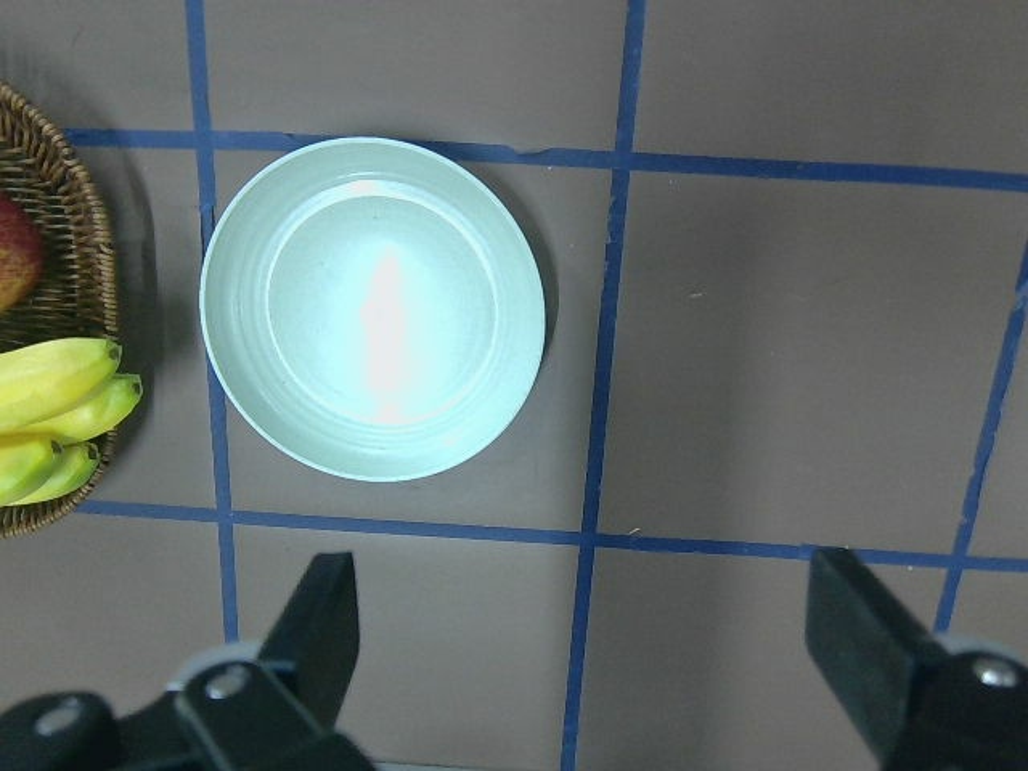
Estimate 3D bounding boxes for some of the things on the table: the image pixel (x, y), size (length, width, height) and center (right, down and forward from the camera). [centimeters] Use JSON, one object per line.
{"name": "light green plate", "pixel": [370, 307], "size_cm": [19.5, 19.2, 2.3], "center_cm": [-8.1, -4.1, 44.5]}

